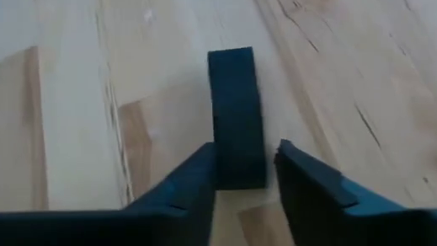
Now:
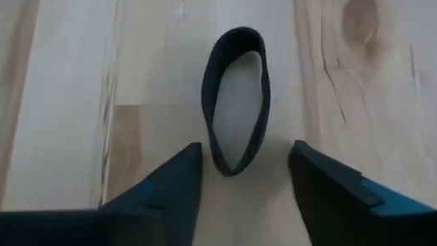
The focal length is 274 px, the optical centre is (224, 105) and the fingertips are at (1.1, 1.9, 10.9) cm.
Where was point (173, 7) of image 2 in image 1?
[142, 12]
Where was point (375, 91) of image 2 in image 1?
[335, 15]
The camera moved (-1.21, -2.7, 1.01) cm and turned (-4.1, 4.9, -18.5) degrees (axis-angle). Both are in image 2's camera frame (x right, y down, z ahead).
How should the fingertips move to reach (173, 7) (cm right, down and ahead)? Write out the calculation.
In image 1: (142, 12)
Lens distortion: small
Corrected for the turn = (142, 12) rotated by (4.1, -4.9, 18.5) degrees = (153, -39)
Disparity in y = -39 - 7 = -46 px
Pixels from centre = -39 - 105 = -144 px
Depth = (focal length * move down - pixels from centre * move ahead) / disparity = (274 * (-2.7) - (-144) * 1.01) / (-46) = (-739.8 - (-145.44)) / (-46) = -594.36 / (-46) = 12.9 cm
Right of the camera = (x - centre x) * depth / focal length = (173 - 224) * 12.9 / 274 = -2.4 cm
Down from the camera = (y - centre y) * depth / focal length = (7 - 105) * 12.9 / 274 = -4.6 cm
From the fingertips = (right, down, depth) - fingertips = (-2.4, -4.6, 12.9) - (1.1, 1.9, 10.9) = (-3.5, -6.5, 2.0) cm
Between the fingers? no
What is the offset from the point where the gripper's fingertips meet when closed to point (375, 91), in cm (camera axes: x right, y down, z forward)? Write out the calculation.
In image 1: (335, 15)
Lens distortion: small
Corrected for the turn = (335, 15) rotated by (4.1, -4.9, 18.5) degrees = (336, 33)
Disparity in y = 33 - 91 = -58 px
Pixels from centre = 33 - 105 = -72 px
Depth = (focal length * move down - pixels from centre * move ahead) / disparity = (274 * (-2.7) - (-72) * 1.01) / (-58) = (-739.8 - (-72.72)) / (-58) = -667.08 / (-58) = 11.5 cm
Right of the camera = (x - centre x) * depth / focal length = (375 - 224) * 11.5 / 274 = 6.3 cm
Down from the camera = (y - centre y) * depth / focal length = (91 - 105) * 11.5 / 274 = -0.6 cm
From the fingertips = (right, down, depth) - fingertips = (6.3, -0.6, 11.5) - (1.1, 1.9, 10.9) = (5.2, -2.5, 0.6) cm
Between the fingers? no
